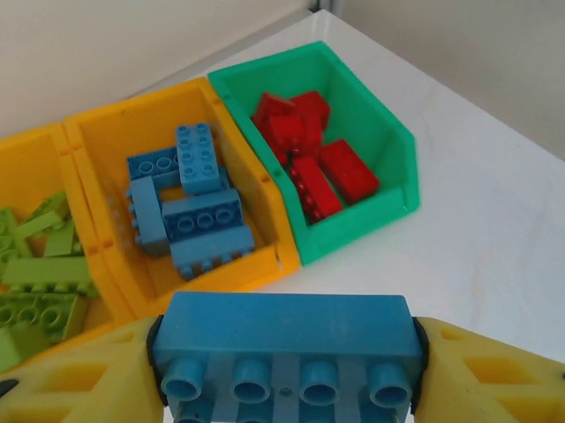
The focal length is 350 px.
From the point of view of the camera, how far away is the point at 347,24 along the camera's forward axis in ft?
1.596

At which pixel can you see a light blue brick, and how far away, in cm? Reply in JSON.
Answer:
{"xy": [283, 339], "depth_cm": 8.1}

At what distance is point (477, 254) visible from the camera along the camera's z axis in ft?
1.039

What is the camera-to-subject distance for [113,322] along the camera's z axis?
226mm

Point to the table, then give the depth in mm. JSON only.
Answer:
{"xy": [494, 220], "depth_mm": 336}

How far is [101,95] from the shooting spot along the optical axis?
390mm

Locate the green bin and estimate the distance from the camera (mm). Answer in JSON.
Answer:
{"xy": [362, 229], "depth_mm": 286}

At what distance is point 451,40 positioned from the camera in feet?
1.435

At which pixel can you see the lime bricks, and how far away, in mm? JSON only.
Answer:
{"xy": [40, 282], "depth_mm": 249}

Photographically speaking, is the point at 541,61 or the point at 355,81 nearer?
the point at 355,81

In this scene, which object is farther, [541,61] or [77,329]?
[541,61]

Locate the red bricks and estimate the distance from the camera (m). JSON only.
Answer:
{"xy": [309, 167], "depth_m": 0.313}

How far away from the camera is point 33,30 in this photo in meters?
0.303

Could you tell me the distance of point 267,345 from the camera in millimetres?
80

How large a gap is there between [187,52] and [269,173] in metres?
0.274

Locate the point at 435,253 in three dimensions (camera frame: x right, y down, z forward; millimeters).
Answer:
(139, 39, 315)

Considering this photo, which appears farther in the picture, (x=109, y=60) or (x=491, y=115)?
(x=491, y=115)

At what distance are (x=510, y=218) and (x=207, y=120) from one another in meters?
0.306

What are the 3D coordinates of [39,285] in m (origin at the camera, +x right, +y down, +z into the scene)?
(-0.177, 0.055, 0.249)

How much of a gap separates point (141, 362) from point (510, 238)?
0.351m

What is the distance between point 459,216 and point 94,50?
0.402m

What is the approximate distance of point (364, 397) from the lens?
8.4 cm
